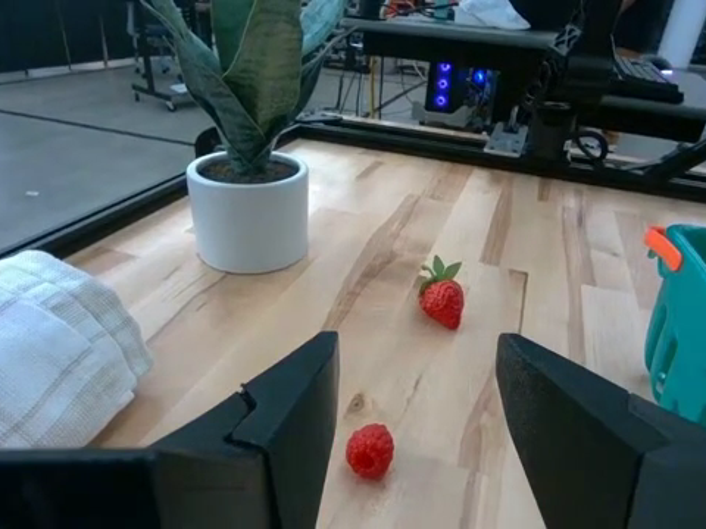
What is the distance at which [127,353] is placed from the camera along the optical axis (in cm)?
29.0

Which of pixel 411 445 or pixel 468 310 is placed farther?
pixel 468 310

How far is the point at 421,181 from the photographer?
66.4 cm

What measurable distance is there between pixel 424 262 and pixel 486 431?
0.676ft

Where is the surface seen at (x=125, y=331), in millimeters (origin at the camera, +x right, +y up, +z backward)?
(-136, -40, -293)

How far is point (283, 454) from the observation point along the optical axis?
0.065m

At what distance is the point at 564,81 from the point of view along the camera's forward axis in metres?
0.575

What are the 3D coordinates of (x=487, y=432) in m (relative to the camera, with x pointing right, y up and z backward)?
(0.083, -0.103, -0.288)

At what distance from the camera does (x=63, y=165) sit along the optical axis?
2950mm

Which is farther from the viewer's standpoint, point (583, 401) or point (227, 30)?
point (227, 30)

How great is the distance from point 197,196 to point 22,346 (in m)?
0.197

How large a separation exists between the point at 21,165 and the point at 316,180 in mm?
2987

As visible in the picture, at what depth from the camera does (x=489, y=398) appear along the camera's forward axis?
313 mm

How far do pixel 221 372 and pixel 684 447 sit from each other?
0.304 meters

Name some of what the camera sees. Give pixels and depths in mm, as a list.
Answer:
- strawberry [441, 297]: 373 mm
- small red berry [369, 450]: 252 mm

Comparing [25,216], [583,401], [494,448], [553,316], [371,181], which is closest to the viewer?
[583,401]

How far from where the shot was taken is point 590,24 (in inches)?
21.08

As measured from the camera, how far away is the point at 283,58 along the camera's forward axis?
0.335 m
